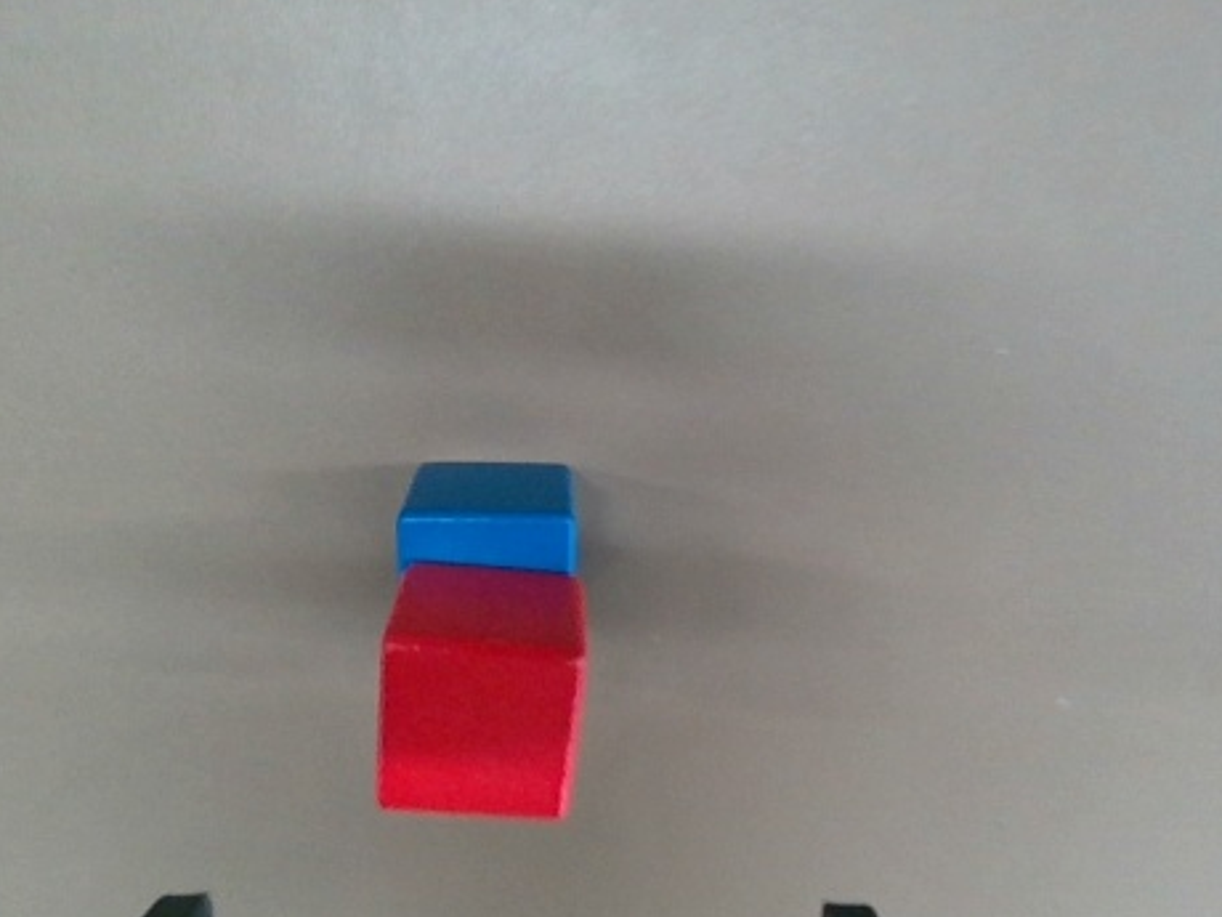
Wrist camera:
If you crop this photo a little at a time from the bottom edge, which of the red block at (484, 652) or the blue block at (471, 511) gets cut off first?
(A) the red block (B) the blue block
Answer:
A
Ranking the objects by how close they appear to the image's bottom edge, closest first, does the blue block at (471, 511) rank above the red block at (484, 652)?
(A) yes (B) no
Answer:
B
